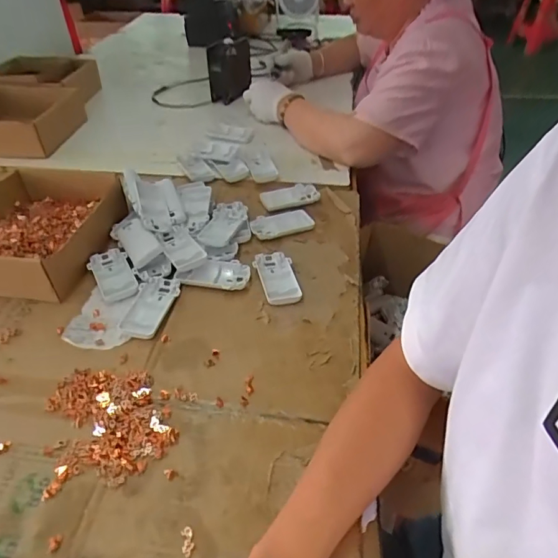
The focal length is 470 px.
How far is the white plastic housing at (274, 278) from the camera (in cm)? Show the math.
Endpoints: (269, 253), (286, 304)
Real size ≈ 7.1 cm
Size in the image = √((286 - 269)² + (304 - 253)²) = 54 px
Distance = focal length × real size / size in the image = 470 × 7.1 / 54 = 61.8 cm
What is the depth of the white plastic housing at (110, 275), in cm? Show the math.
Endpoints: (103, 252), (123, 299)
Real size ≈ 6.9 cm
Size in the image = √((123 - 103)² + (299 - 252)²) = 51 px
Distance = focal length × real size / size in the image = 470 × 6.9 / 51 = 63.6 cm
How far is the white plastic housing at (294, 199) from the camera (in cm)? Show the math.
Endpoints: (262, 204), (317, 190)
Real size ≈ 9.3 cm
Size in the image = √((317 - 262)² + (204 - 190)²) = 57 px
Distance = focal length × real size / size in the image = 470 × 9.3 / 57 = 76.7 cm
